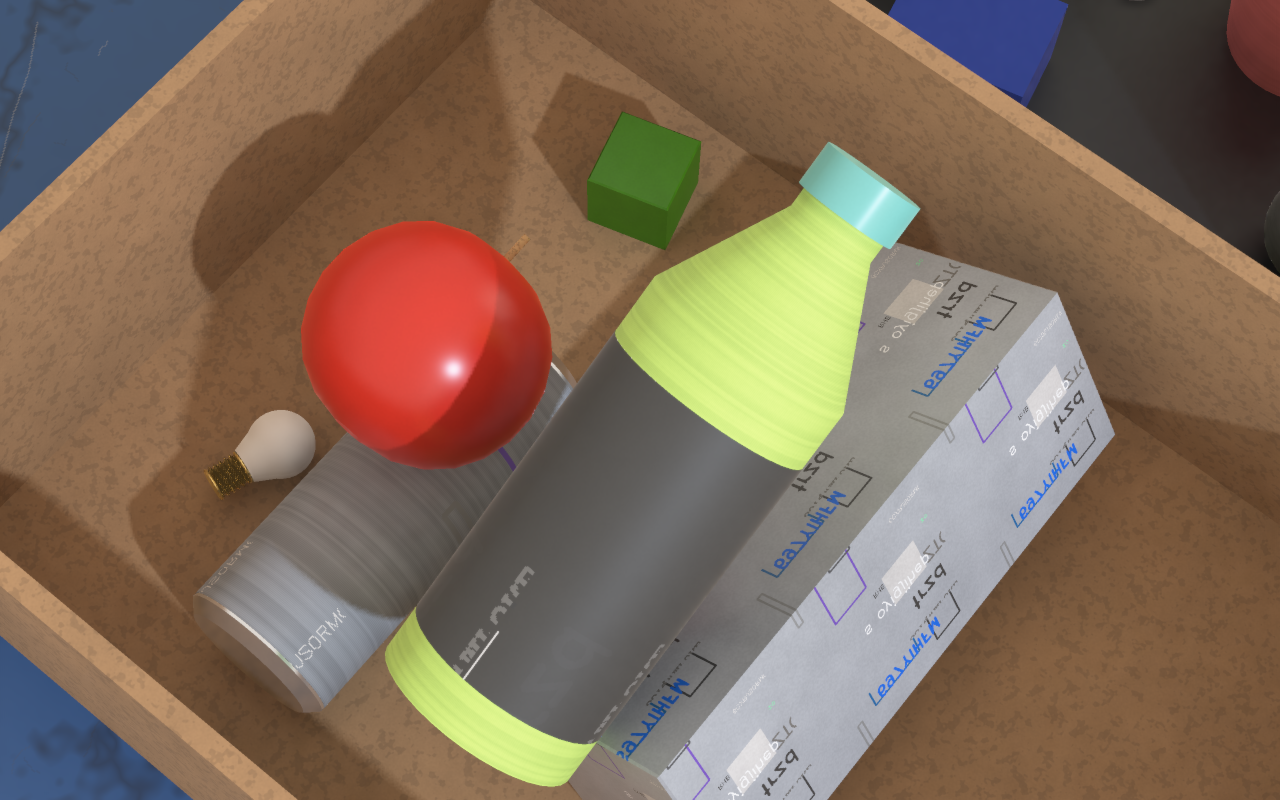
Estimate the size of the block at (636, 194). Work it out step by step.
Real size ≈ 4.0 cm
Opposite edges: (622, 233), (663, 127)
Size in the image = √((663 − 622)² + (233 − 127)²) = 114 px
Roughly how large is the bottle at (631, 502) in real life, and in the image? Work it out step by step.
Real size ≈ 18.5 cm
Opposite edges: (455, 742), (875, 174)
Size in the image = √((875 − 455)² + (742 − 174)²) = 706 px
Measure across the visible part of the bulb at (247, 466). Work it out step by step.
Real size ≈ 3.7 cm
Opposite edges: (213, 489), (309, 425)
Size in the image = √((309 − 213)² + (489 − 425)²) = 115 px
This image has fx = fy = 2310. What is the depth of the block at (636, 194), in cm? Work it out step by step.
Distance from the camera = focal length × real size / size in the image = 2310 × 4.0 / 114 = 81.1 cm
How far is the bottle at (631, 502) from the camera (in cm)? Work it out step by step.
Distance from the camera = focal length × real size / size in the image = 2310 × 18.5 / 706 = 60.5 cm
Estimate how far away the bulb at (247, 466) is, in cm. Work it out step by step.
Distance from the camera = focal length × real size / size in the image = 2310 × 3.7 / 115 = 74.3 cm
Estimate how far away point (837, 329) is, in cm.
59.8
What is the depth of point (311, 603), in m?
0.692
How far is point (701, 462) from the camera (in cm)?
59.2
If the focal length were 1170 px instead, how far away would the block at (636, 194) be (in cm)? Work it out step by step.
Distance from the camera = focal length × real size / size in the image = 1170 × 4.0 / 114 = 41.1 cm
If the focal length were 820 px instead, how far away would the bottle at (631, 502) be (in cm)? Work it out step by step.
Distance from the camera = focal length × real size / size in the image = 820 × 18.5 / 706 = 21.5 cm
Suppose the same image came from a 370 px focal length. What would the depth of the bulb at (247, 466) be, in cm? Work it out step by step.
Distance from the camera = focal length × real size / size in the image = 370 × 3.7 / 115 = 11.9 cm
